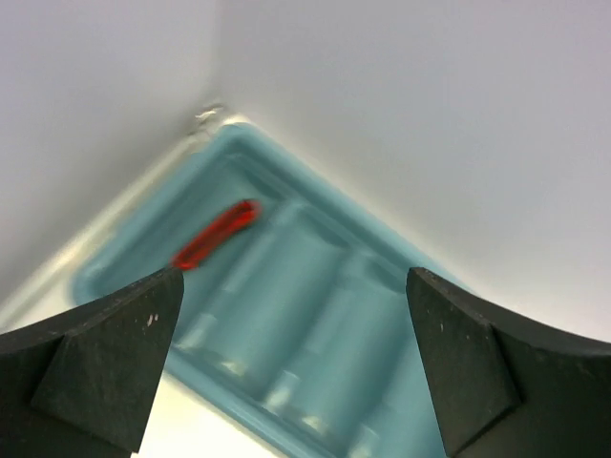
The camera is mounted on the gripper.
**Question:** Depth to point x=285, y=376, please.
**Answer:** 48.9 centimeters.

